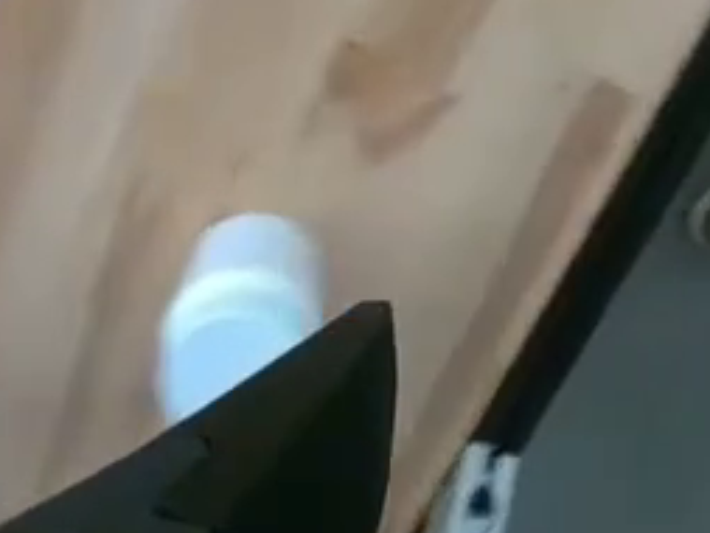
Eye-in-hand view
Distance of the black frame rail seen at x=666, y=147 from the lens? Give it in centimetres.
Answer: 28.4 cm
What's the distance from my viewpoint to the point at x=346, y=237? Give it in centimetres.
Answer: 29.1 cm
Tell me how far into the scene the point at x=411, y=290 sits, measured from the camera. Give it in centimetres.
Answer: 29.9 cm
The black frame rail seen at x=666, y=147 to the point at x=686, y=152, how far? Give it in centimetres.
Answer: 0.7 cm
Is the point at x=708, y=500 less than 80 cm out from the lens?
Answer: no
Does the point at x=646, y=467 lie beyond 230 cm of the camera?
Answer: no
